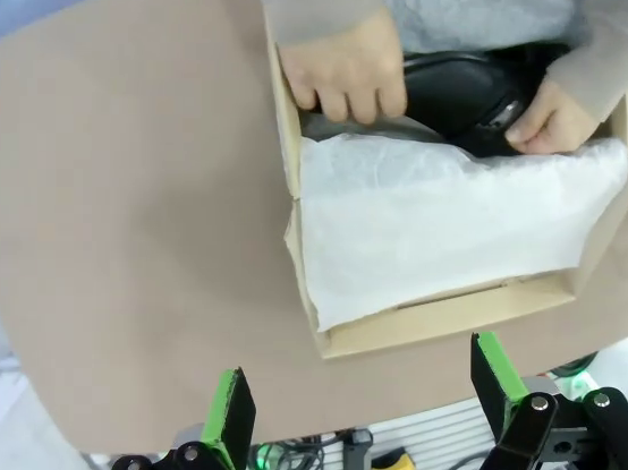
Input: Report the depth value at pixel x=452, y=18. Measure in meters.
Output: 0.298
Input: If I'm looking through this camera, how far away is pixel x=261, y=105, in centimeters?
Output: 39.9
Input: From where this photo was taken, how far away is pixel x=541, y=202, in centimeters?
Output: 33.8
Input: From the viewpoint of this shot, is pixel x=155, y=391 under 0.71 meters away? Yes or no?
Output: Yes.
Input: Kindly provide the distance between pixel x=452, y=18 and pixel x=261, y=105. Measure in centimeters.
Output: 20.3
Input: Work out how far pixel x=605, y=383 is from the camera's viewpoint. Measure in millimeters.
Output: 636
